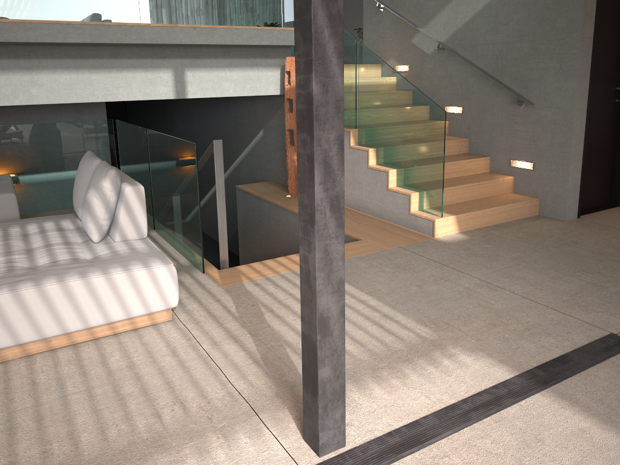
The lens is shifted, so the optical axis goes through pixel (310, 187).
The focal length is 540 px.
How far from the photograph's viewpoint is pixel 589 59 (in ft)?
16.2

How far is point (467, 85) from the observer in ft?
19.8

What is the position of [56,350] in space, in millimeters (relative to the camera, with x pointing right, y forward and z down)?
(-1381, 2909, 888)

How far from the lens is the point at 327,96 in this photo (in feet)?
5.91

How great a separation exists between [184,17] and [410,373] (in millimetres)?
4535

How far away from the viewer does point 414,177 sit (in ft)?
16.4

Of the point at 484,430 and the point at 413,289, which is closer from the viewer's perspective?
the point at 484,430

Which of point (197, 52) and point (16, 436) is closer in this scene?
point (16, 436)

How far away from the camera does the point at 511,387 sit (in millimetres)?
2491

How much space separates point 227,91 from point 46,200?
2.33 meters

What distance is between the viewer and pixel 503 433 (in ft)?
7.26

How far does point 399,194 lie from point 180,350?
9.27 feet

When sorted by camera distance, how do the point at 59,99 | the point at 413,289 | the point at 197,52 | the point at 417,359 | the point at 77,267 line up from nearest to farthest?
the point at 417,359 < the point at 77,267 < the point at 413,289 < the point at 59,99 < the point at 197,52

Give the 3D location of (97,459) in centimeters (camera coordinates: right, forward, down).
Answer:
(-83, 208, 105)

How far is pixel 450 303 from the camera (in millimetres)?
3415

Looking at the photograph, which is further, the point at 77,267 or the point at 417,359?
the point at 77,267

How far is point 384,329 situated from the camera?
10.1 ft

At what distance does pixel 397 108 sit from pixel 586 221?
213 centimetres

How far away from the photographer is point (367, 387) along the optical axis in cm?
252

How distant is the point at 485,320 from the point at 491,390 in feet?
2.43

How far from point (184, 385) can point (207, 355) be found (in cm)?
29

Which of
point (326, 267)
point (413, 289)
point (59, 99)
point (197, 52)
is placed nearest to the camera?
point (326, 267)

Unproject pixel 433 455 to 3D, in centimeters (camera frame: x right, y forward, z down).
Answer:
(48, 209, 105)
